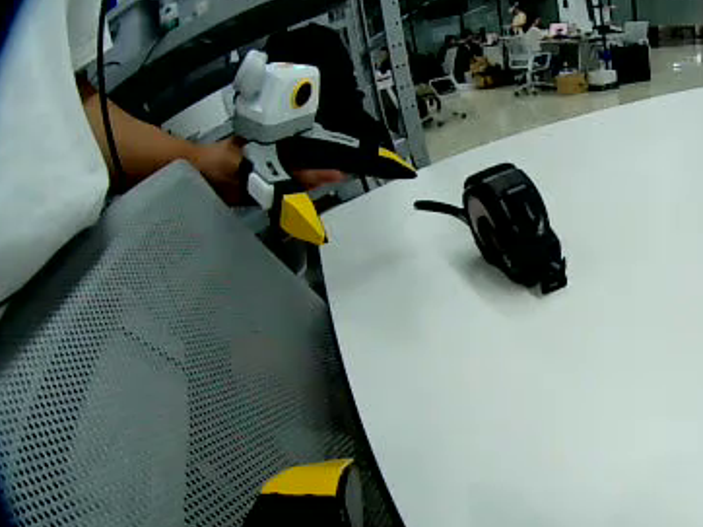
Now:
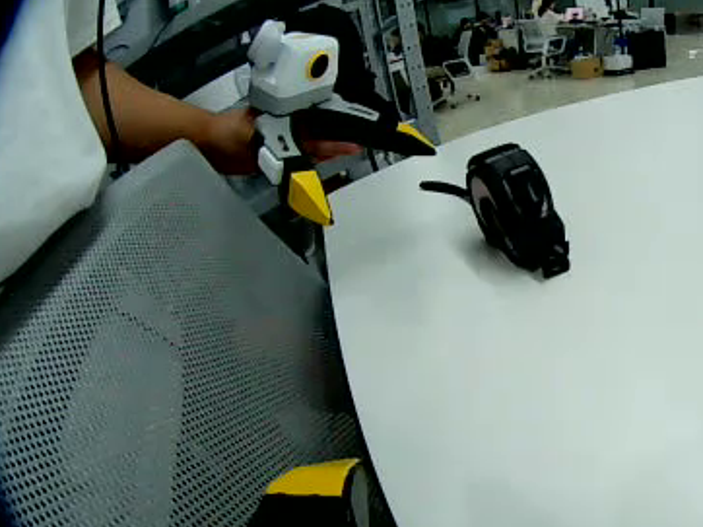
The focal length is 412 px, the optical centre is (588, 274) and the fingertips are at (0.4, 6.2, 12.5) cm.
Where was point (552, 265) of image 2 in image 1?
[550, 281]
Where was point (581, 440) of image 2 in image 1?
[582, 447]
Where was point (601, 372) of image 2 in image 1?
[600, 382]
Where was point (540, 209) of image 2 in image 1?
[537, 227]
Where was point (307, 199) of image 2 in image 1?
[300, 219]
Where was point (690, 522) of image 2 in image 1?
[689, 525]
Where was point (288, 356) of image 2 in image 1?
[292, 375]
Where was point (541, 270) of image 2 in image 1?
[539, 285]
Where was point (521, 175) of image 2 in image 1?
[518, 195]
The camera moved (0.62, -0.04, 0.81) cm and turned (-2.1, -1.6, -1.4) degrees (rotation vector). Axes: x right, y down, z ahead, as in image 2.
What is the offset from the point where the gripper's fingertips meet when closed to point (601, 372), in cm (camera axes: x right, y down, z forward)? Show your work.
Same point in image 1: (600, 382)
Lens distortion: small
Corrected for the turn = (600, 382) rotated by (2.1, 1.6, 1.4) degrees = (609, 367)
Disparity in x = 609 - 601 = 8 px, too small to triangulate
Depth ≈ 23.4 cm
Right of the camera = (x - centre x) * depth / focal length = (601 - 588) * 23.4 / 412 = 0.7 cm
Down from the camera = (y - centre y) * depth / focal length = (372 - 274) * 23.4 / 412 = 5.6 cm
Offset = (right, down, depth) - fingertips = (0.7, 5.6, 23.4) - (0.4, 6.2, 12.5) = (0.3, -0.6, 10.9) cm
Would closing now pinch that exact spot? no
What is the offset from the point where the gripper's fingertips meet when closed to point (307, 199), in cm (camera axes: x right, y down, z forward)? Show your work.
Same point in image 1: (300, 219)
Lens distortion: too large to triangulate
Depth ≈ 24.4 cm
Right of the camera ≈ -20.3 cm
Down from the camera ≈ -5.5 cm
Offset = (right, down, depth) - fingertips = (-20.3, -5.5, 24.4) - (0.4, 6.2, 12.5) = (-20.7, -11.7, 11.9) cm
Would closing now pinch that exact spot? no
